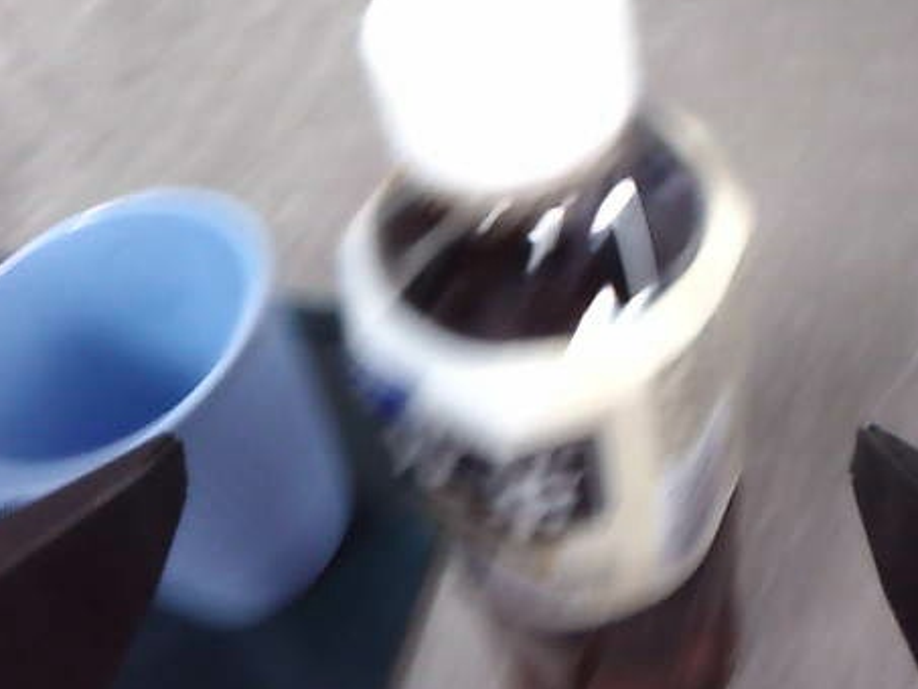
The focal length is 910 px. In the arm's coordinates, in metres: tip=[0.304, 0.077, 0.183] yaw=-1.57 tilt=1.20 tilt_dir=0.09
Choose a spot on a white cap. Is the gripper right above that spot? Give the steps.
White cap: pixel (499, 39)
Going straight down, the gripper lands at: (526, 459)
Gap right in the image ≈ 0.008 m, after correcting for the viewing angle (in raw pixels, the point is left of the landing spot)
Gap up in the image ≈ 0.024 m
Image right, in the arm's axes = (cos(yaw), sin(yaw)) = (cos(-1.57), sin(-1.57)) = (0.001, -1.000)
Image up, in the arm's axes = (-sin(yaw), cos(yaw)) = (1.000, 0.001)
Move = gap right × image right + gap up × image up = 0.008 × (0.001, -1.000) + 0.024 × (1.000, 0.001) = (0.024, -0.008) m
Target = tip + move = (0.304, 0.077) + (0.024, -0.008) = (0.328, 0.069) m
Distance to move = √(0.024² + (-0.008)²) = 0.025 m
Lined up (within 0.02 m)? 0.025 ≥ 0.02, so no
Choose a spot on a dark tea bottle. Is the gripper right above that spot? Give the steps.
Dark tea bottle: pixel (540, 262)
Going straight down, the gripper lands at: (526, 459)
Gap right in the image ≈ 0.007 m
Gap up in the image ≈ 0.014 m
Image right, in the arm's axes = (cos(yaw), sin(yaw)) = (cos(-1.57), sin(-1.57)) = (0.001, -1.000)
Image up, in the arm's axes = (-sin(yaw), cos(yaw)) = (1.000, 0.001)
Move = gap right × image right + gap up × image up = 0.007 × (0.001, -1.000) + 0.014 × (1.000, 0.001) = (0.014, -0.007) m
Target = tip + move = (0.304, 0.077) + (0.014, -0.007) = (0.318, 0.070) m
Distance to move = √(0.014² + (-0.007)²) = 0.016 m
Lined up (within 0.02 m)? 0.016 < 0.02, so yes
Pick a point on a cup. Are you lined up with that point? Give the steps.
Cup: pixel (126, 329)
Going straight down, the gripper lands at: (526, 459)
Gap right in the image ≈ -0.132 m
Gap up in the image ≈ 0.105 m
Image right, in the arm's axes = (cos(yaw), sin(yaw)) = (cos(-1.57), sin(-1.57)) = (0.001, -1.000)
Image up, in the arm's axes = (-sin(yaw), cos(yaw)) = (1.000, 0.001)
Move = gap right × image right + gap up × image up = -0.132 × (0.001, -1.000) + 0.105 × (1.000, 0.001) = (0.105, 0.132) m
Target = tip + move = (0.304, 0.077) + (0.105, 0.132) = (0.409, 0.209) m
Distance to move = √(0.105² + 0.132²) = 0.169 m
Lined up (within 0.02 m)? 0.169 ≥ 0.02, so no
